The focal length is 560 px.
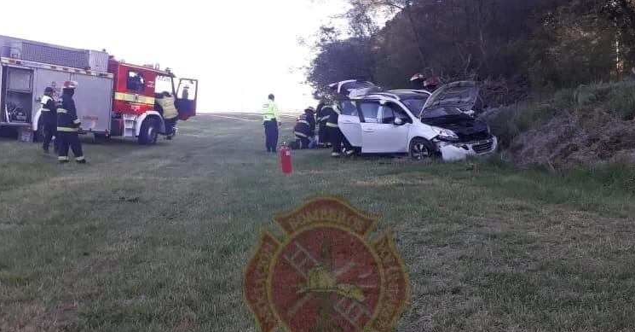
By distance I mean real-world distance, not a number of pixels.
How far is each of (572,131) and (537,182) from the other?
273 cm

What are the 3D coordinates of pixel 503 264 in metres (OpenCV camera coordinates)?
(1.58, 0.83, 4.76)

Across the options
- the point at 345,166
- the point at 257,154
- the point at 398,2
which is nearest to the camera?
the point at 345,166

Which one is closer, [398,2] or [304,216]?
[304,216]

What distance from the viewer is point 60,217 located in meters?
6.83

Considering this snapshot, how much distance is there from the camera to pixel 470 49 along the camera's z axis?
18405 millimetres

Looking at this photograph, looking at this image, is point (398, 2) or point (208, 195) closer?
point (208, 195)

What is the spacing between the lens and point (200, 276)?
4.54 m

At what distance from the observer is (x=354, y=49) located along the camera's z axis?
27486 millimetres

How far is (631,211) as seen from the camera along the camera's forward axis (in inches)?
257

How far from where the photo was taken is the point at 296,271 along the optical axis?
14.5 feet

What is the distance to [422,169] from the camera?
10.9 meters

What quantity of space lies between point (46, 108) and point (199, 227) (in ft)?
29.3

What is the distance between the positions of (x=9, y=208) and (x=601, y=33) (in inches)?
596

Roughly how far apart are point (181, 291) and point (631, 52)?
15.9m

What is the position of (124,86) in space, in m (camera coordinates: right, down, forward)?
(-6.42, -2.64, 18.98)

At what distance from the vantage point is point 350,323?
3.70m

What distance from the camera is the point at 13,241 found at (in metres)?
5.60

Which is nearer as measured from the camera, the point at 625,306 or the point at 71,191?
the point at 625,306

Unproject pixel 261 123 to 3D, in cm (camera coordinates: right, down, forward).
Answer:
(-412, -312, 4153)

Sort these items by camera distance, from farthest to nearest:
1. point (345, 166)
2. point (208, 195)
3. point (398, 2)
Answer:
point (398, 2) > point (345, 166) > point (208, 195)

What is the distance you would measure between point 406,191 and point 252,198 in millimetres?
2284

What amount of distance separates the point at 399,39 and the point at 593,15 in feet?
26.5
